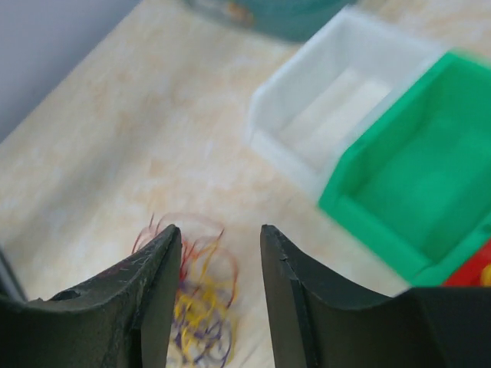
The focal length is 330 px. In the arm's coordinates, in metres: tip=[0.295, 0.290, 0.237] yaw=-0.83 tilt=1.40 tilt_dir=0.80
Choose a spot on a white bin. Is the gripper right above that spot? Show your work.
White bin: pixel (360, 61)
Going straight down, the gripper lands at: (292, 310)
Error right in the image: about 0.111 m
Error up in the image: about 0.265 m
Image right, in the arm's axes = (cos(yaw), sin(yaw)) = (cos(-0.83), sin(-0.83)) = (0.675, -0.738)
Image up, in the arm's axes = (-sin(yaw), cos(yaw)) = (0.738, 0.675)
Move = error right * image right + error up * image up = 0.111 * (0.675, -0.738) + 0.265 * (0.738, 0.675) = (0.270, 0.097) m
Target = tip + move = (0.295, 0.290) + (0.270, 0.097) = (0.565, 0.387) m
Length of the move = sqrt(0.270^2 + 0.097^2) = 0.287 m
Lined up (within 0.02 m)? 0.287 >= 0.02, so no
